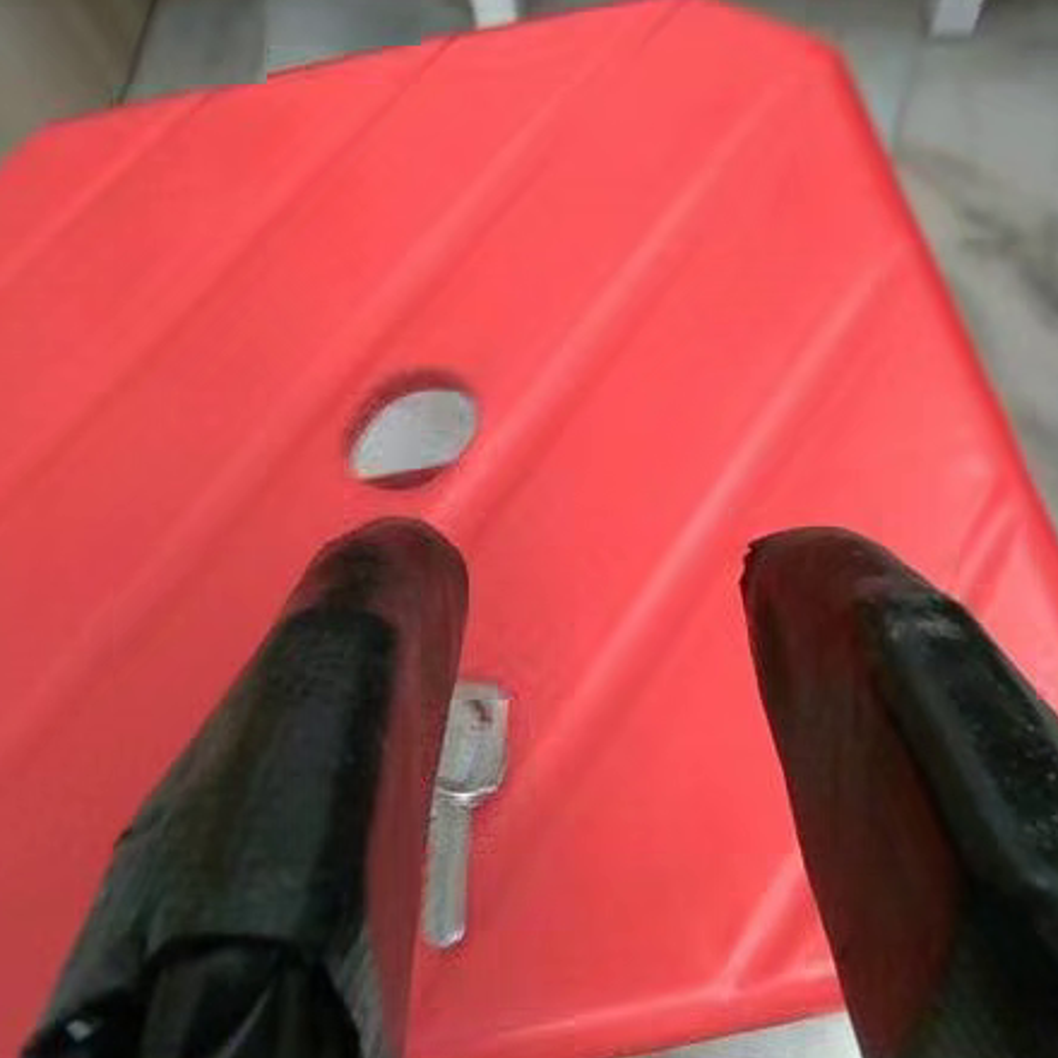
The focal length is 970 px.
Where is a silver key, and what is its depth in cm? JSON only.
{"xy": [470, 770], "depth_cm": 19.3}
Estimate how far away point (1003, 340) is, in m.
0.705
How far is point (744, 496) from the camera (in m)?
0.212
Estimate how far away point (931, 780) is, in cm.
6.1
